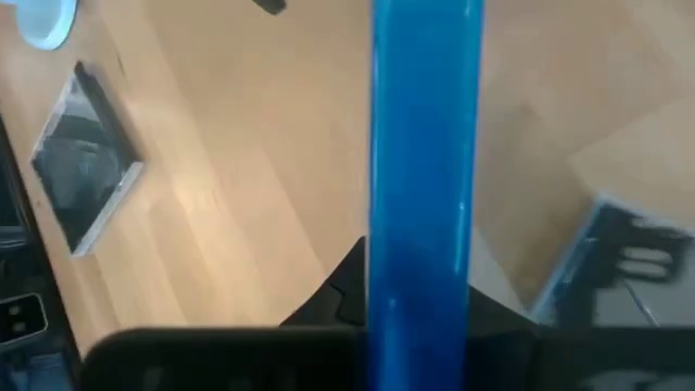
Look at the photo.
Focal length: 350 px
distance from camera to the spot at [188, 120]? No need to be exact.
About 27 cm.
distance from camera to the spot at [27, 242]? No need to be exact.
About 39 cm.
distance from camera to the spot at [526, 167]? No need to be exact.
About 16 cm.
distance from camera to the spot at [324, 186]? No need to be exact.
About 21 cm.
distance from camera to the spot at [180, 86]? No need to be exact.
About 27 cm.
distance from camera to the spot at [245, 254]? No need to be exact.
About 25 cm.
